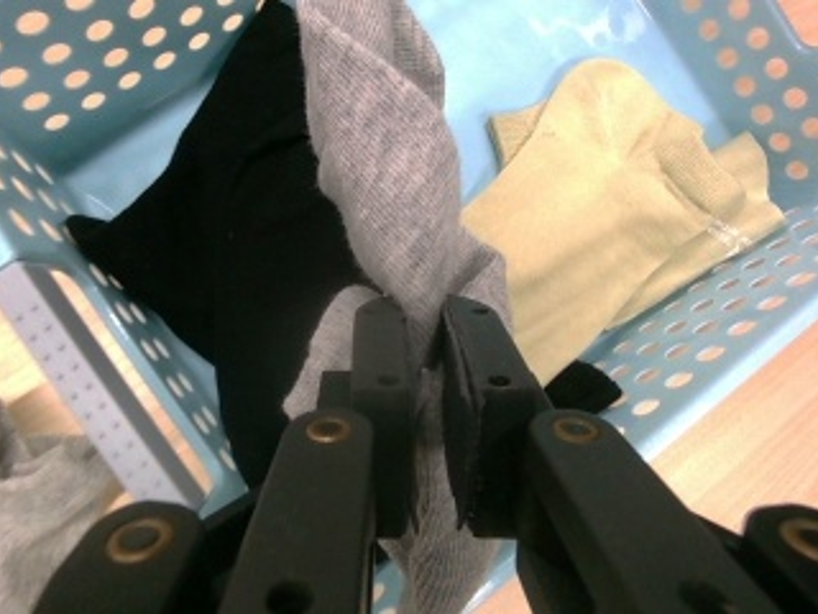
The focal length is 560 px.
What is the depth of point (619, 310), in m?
0.23
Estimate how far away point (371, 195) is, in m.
0.09
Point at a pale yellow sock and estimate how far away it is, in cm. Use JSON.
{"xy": [607, 193], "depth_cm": 24.1}
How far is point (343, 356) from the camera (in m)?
0.12
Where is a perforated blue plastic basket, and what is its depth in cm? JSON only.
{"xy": [34, 95], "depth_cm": 17.9}
